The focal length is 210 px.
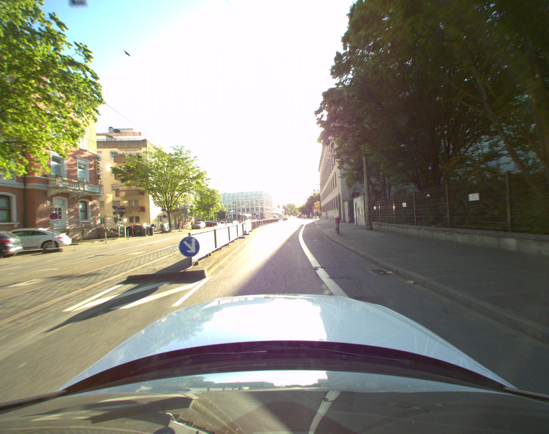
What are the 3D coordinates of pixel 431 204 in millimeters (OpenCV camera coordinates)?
(7769, -576, 10390)

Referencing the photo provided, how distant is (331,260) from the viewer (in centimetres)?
702

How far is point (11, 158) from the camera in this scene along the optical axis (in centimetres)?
1301

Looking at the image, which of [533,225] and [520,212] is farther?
[520,212]

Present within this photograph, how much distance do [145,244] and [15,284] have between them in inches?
341

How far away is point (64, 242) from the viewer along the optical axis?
13.9 meters

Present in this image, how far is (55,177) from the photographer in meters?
17.8

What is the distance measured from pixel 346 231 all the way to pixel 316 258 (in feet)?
27.8

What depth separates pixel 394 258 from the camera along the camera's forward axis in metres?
6.34

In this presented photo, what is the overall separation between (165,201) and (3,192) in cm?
1723

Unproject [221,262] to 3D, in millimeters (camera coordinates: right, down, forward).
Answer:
(-1922, 1554, 6930)

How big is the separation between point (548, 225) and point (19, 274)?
16.1 meters

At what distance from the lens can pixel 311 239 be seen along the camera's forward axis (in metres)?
12.9

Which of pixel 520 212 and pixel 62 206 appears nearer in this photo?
pixel 520 212

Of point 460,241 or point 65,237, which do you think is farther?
point 65,237

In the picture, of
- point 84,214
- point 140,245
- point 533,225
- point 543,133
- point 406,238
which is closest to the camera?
point 543,133

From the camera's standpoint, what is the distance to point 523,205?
6294 mm

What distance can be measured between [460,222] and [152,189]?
33624mm

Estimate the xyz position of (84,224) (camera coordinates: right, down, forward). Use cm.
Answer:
(-2014, 88, 2131)

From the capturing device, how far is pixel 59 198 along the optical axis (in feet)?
61.8

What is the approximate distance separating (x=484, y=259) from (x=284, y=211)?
65.2 metres

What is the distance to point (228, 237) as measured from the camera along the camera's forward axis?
1089cm

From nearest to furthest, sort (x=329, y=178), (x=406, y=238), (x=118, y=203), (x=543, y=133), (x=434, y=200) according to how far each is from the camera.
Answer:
(x=543, y=133) → (x=406, y=238) → (x=434, y=200) → (x=118, y=203) → (x=329, y=178)
